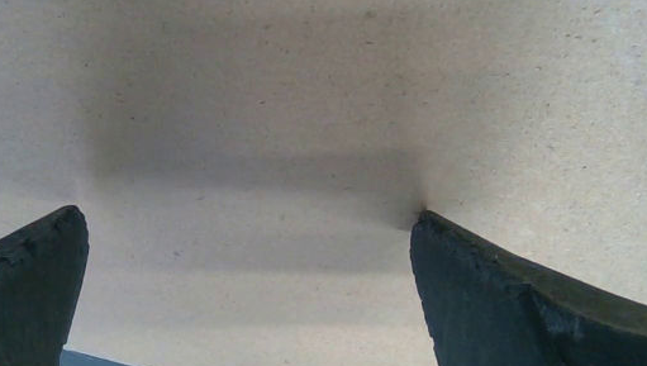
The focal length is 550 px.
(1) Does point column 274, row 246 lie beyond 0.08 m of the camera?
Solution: Yes.
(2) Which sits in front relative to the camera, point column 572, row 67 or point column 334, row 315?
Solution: Point column 572, row 67.
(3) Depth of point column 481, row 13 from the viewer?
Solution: 0.11 m.
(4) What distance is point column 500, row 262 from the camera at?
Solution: 0.11 m.
